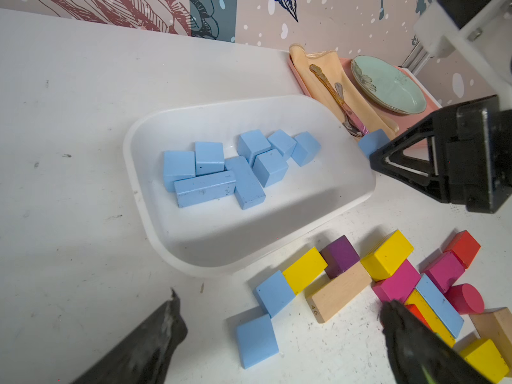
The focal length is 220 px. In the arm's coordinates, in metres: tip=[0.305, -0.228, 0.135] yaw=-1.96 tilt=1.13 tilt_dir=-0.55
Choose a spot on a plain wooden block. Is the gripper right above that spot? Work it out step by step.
Plain wooden block: pixel (326, 301)
Spot straight below the gripper: (238, 331)
Offset right in the image ~ 0.085 m
Offset up in the image ~ 0.025 m
Image right, in the arm's axes = (cos(yaw), sin(yaw)) = (cos(-1.96), sin(-1.96)) = (-0.379, -0.925)
Image up, in the arm's axes = (-sin(yaw), cos(yaw)) = (0.925, -0.379)
Move = offset right * image right + offset up * image up = 0.085 * (-0.379, -0.925) + 0.025 * (0.925, -0.379) = (-0.009, -0.088) m
Goal = tip + move = (0.305, -0.228) + (-0.009, -0.088) = (0.296, -0.316) m
Length of the move = sqrt((-0.009)**2 + (-0.088)**2) = 0.088 m
Lined up (within 0.02 m)? 0.088 >= 0.02, so no
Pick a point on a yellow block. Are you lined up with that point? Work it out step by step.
Yellow block: pixel (307, 268)
Spot straight below the gripper: (238, 331)
Offset right in the image ~ 0.068 m
Offset up in the image ~ 0.054 m
Image right, in the arm's axes = (cos(yaw), sin(yaw)) = (cos(-1.96), sin(-1.96)) = (-0.379, -0.925)
Image up, in the arm's axes = (-sin(yaw), cos(yaw)) = (0.925, -0.379)
Move = offset right * image right + offset up * image up = 0.068 * (-0.379, -0.925) + 0.054 * (0.925, -0.379) = (0.024, -0.083) m
Goal = tip + move = (0.305, -0.228) + (0.024, -0.083) = (0.329, -0.311) m
Length of the move = sqrt(0.024**2 + (-0.083)**2) = 0.086 m
Lined up (within 0.02 m)? 0.086 >= 0.02, so no
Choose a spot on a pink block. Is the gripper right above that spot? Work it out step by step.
Pink block: pixel (395, 288)
Spot straight below the gripper: (238, 331)
Offset right in the image ~ 0.171 m
Offset up in the image ~ 0.041 m
Image right, in the arm's axes = (cos(yaw), sin(yaw)) = (cos(-1.96), sin(-1.96)) = (-0.379, -0.925)
Image up, in the arm's axes = (-sin(yaw), cos(yaw)) = (0.925, -0.379)
Move = offset right * image right + offset up * image up = 0.171 * (-0.379, -0.925) + 0.041 * (0.925, -0.379) = (-0.027, -0.174) m
Goal = tip + move = (0.305, -0.228) + (-0.027, -0.174) = (0.278, -0.402) m
Length of the move = sqrt((-0.027)**2 + (-0.174)**2) = 0.176 m
Lined up (within 0.02 m)? 0.176 >= 0.02, so no
